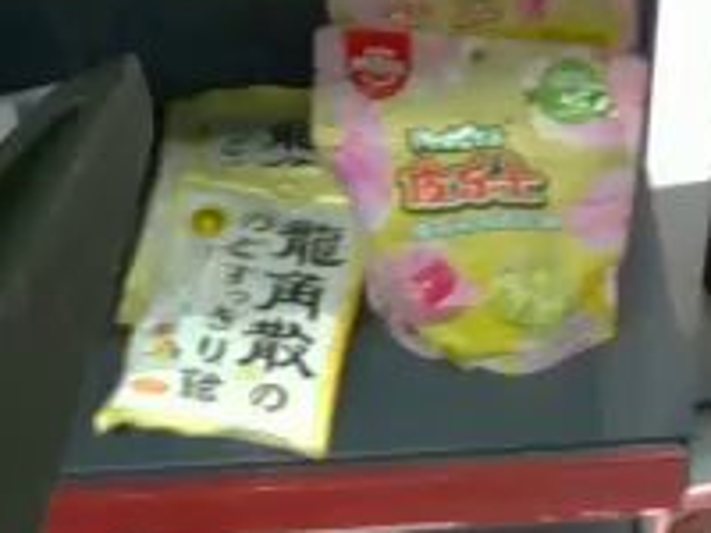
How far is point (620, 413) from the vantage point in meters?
0.670

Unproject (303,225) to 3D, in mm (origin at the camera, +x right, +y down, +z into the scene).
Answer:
(-31, -27, 747)

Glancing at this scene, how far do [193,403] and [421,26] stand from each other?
25.0 centimetres

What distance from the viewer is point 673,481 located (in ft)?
2.189

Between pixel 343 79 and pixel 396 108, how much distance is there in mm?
32

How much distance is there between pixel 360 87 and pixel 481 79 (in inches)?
2.56

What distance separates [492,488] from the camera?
68.1cm

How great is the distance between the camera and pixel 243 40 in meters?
0.808

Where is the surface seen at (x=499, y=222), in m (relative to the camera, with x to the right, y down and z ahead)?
(0.078, -0.024, 0.623)

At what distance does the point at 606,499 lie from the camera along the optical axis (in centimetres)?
67.9

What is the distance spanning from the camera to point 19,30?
809 millimetres

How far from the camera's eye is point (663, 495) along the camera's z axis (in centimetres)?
67.6

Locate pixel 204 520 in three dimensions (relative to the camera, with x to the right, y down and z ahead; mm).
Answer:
(-84, 144, 701)

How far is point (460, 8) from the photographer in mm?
645

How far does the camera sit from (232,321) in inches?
27.87

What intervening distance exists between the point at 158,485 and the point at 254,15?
0.313 meters
